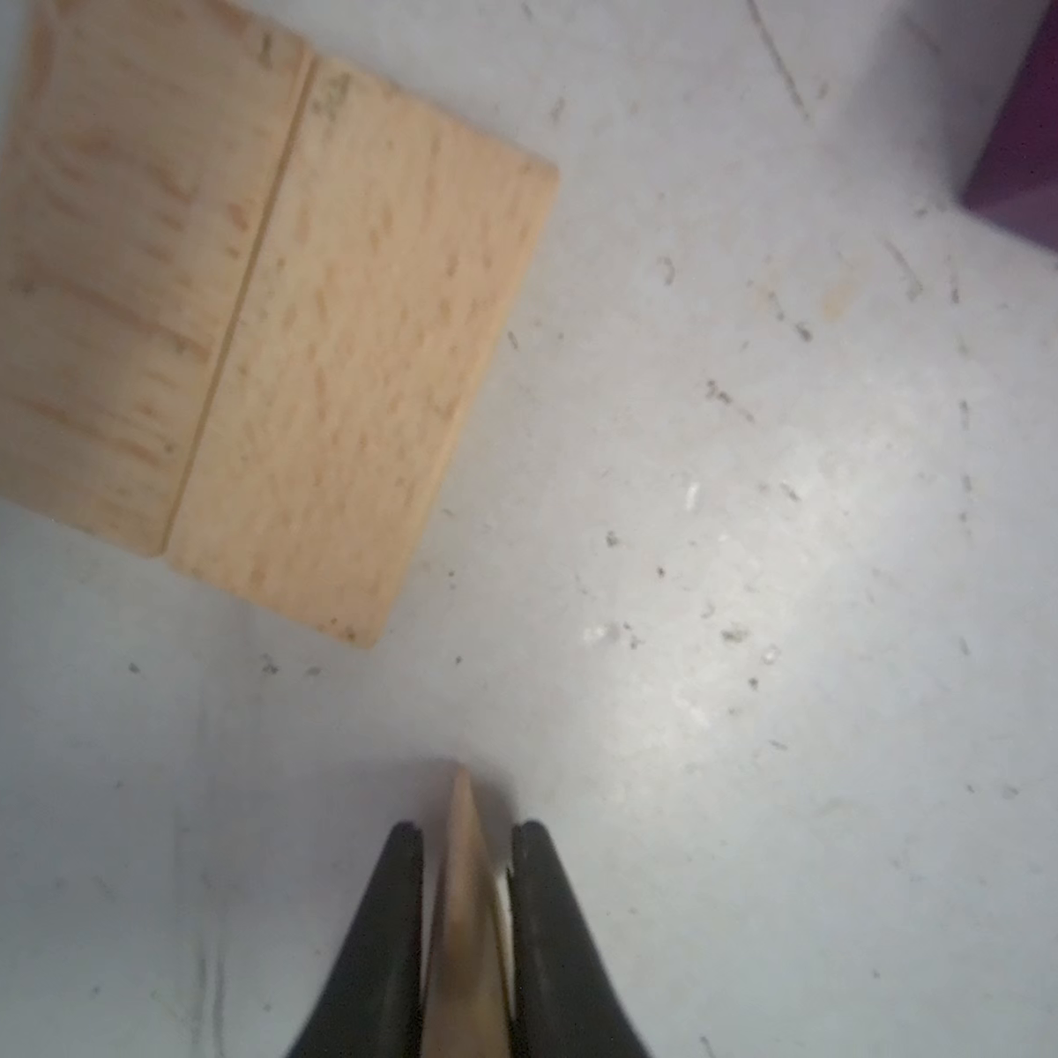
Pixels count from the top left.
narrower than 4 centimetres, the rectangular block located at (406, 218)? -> yep
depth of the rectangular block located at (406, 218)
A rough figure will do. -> roughly 6 centimetres
